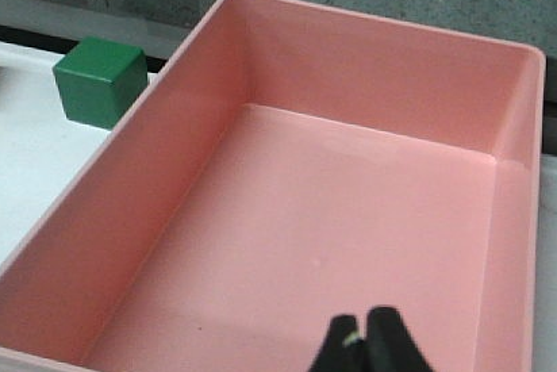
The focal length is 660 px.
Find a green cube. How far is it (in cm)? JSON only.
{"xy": [100, 77], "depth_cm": 49.6}
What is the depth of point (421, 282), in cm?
44.1
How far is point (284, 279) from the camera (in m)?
0.431
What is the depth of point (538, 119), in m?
0.430
